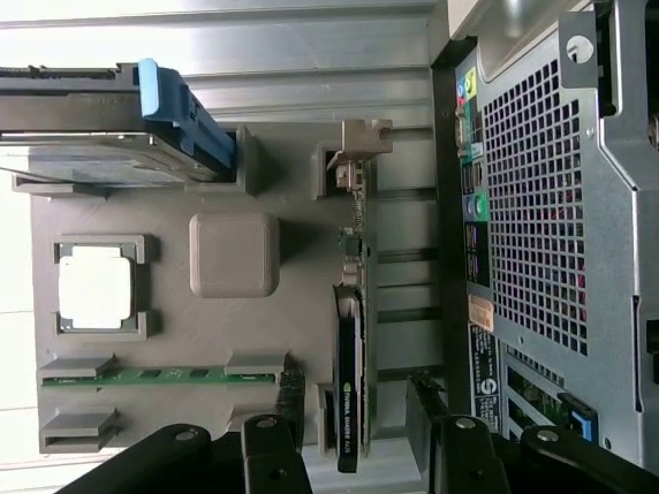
Question: The spot at pixel (413, 233) is less than 50 cm from camera, true?
(1) No
(2) Yes
Answer: 2

Question: Tell me the distance between the camera and the spot at pixel (335, 242).
(1) 64.6 cm
(2) 13.4 cm
(3) 29.4 cm
(4) 6.1 cm
Answer: 3

Question: is the camera less than 70 cm away from the spot at pixel (174, 380)
(1) No
(2) Yes
Answer: 2

Question: i need the depth for the spot at pixel (620, 85)
(1) 14.4 cm
(2) 52.7 cm
(3) 27.5 cm
Answer: 1

Question: Could you work out the distance between the spot at pixel (494, 279) and the spot at pixel (66, 447)?
(1) 46.1 cm
(2) 26.7 cm
Answer: 2

Question: What's the straight distance from the spot at pixel (413, 233) over to the spot at pixel (335, 242)?
(1) 2.7 cm
(2) 5.2 cm
(3) 9.8 cm
Answer: 2

